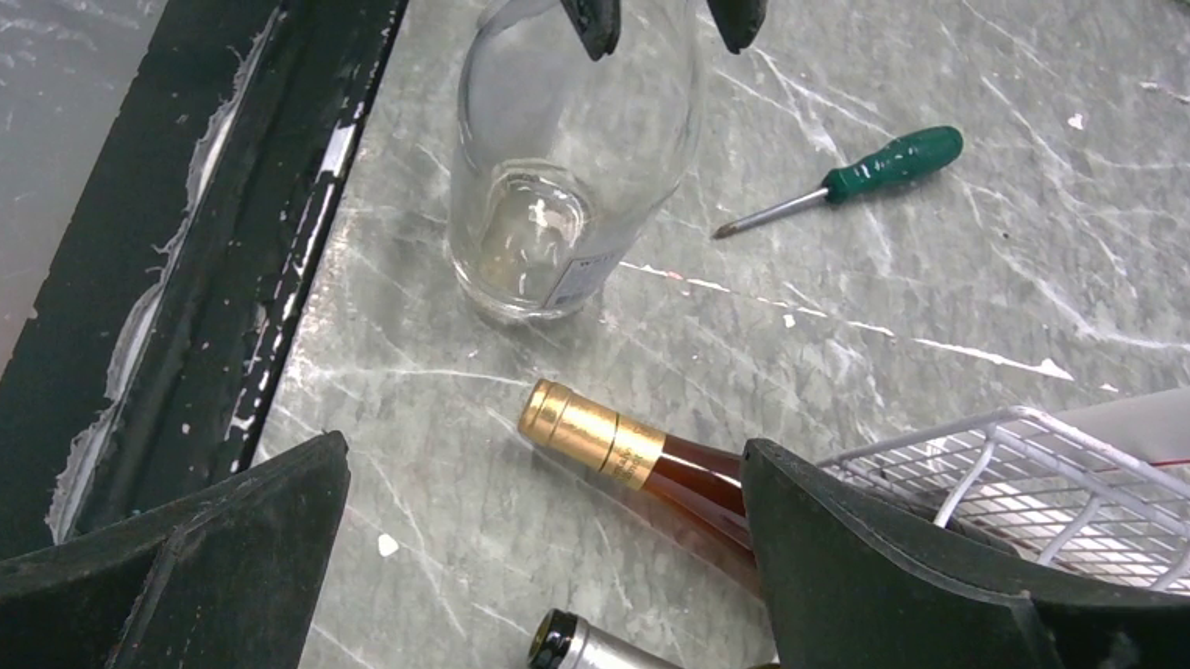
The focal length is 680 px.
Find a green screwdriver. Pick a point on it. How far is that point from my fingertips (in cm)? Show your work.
Where the fingertips would meet: at (539, 456), depth ≈ 14.9 cm
Green screwdriver: at (924, 152), depth ≈ 39.0 cm
Forward = object depth - fingertip depth = 39.0 - 14.9 = 24.1 cm
Right of the fingertips ≈ 21.4 cm
Down from the fingertips ≈ -14.6 cm
Straight-line distance = √(forward² + right² + down²) = √(24.1² + 21.4² + (-14.6)²) = 35.4 cm
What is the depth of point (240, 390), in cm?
33.0
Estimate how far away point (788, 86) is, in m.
0.418
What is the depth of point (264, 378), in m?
0.333
